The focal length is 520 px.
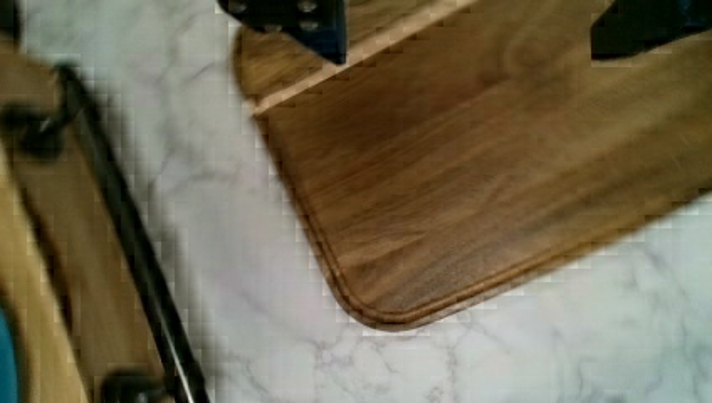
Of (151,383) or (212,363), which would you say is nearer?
(151,383)

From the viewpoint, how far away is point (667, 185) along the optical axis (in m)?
0.41

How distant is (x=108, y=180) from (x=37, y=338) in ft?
0.38

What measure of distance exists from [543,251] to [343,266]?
160mm

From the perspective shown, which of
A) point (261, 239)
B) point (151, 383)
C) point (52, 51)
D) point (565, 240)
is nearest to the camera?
point (151, 383)

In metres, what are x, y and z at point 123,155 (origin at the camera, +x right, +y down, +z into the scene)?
(-0.223, -0.038, 0.483)

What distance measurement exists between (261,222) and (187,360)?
0.446 ft

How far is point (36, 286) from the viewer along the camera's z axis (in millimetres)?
335

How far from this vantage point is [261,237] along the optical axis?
1.492ft

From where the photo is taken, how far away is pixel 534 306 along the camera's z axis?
0.42m

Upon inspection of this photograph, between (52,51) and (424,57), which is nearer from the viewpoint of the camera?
(424,57)

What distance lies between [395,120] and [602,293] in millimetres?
216

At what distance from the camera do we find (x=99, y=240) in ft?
1.38

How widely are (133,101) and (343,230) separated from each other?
238mm

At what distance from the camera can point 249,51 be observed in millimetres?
468

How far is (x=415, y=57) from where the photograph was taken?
442 mm

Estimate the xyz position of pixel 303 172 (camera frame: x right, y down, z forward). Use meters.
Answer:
(-0.052, -0.020, 0.443)

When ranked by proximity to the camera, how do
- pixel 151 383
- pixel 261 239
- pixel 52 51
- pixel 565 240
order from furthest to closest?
pixel 52 51 → pixel 261 239 → pixel 565 240 → pixel 151 383

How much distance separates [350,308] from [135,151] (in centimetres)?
24.7

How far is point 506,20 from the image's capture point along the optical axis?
43.6cm

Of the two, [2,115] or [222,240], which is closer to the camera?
[2,115]

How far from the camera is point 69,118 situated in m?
0.40

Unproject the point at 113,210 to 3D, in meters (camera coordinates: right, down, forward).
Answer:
(-0.183, 0.011, 0.379)
